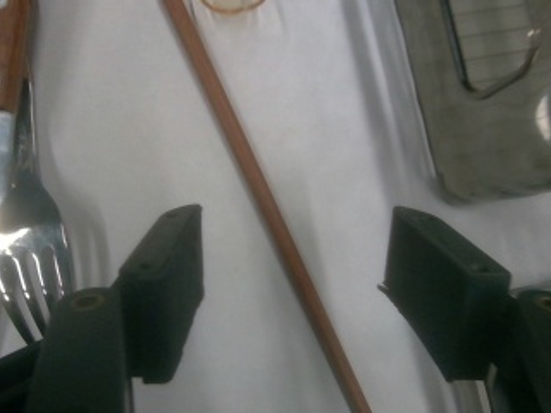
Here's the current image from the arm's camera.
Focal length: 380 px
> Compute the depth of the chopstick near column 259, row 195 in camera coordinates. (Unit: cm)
About 14.5 cm from the camera.
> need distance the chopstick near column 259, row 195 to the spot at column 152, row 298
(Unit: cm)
It's about 8.3 cm.
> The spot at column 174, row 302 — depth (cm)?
That's 7.4 cm.
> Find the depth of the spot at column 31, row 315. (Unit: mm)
The camera is 122 mm from the spot at column 31, row 315.
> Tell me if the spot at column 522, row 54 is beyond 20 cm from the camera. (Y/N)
N
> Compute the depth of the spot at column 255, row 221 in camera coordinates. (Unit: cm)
Maybe 14.7 cm.
